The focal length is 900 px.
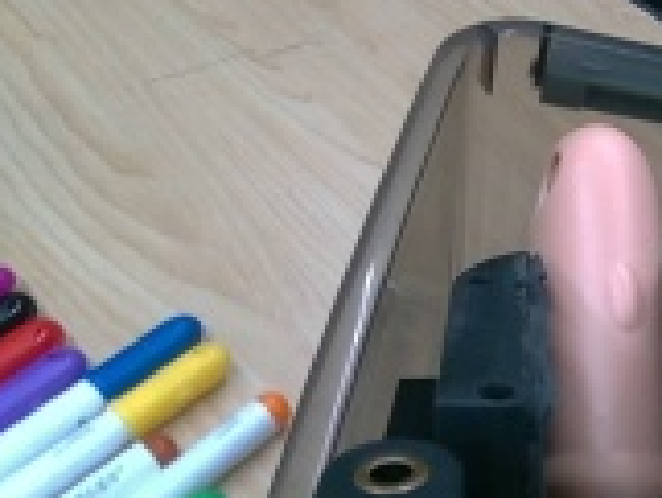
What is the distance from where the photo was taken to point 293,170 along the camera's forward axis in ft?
1.490

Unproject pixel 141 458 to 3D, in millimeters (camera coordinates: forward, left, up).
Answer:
(324, 62, -72)

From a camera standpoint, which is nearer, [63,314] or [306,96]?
[63,314]

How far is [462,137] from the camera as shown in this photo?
31.3 cm

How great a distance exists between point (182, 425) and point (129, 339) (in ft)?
0.158

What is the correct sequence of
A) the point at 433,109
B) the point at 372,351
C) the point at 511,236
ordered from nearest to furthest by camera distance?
the point at 372,351 < the point at 433,109 < the point at 511,236

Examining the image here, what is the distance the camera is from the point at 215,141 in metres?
0.469

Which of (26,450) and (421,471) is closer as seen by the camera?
(421,471)

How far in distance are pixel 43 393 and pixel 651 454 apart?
0.294 metres

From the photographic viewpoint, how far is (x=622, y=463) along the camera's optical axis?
8.3 centimetres

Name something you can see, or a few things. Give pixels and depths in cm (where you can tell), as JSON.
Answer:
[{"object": "clear smoky plastic bin", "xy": [392, 228]}, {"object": "peach cap", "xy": [598, 281], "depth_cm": 9.2}]

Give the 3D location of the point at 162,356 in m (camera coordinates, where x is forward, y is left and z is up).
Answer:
(0.356, 0.061, -0.040)

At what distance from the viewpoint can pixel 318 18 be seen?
55.4 cm

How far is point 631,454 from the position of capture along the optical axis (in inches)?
3.30

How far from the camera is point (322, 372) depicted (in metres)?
0.207

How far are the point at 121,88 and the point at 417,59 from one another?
0.161 meters

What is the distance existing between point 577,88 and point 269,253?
0.161 metres

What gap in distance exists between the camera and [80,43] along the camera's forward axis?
527 mm
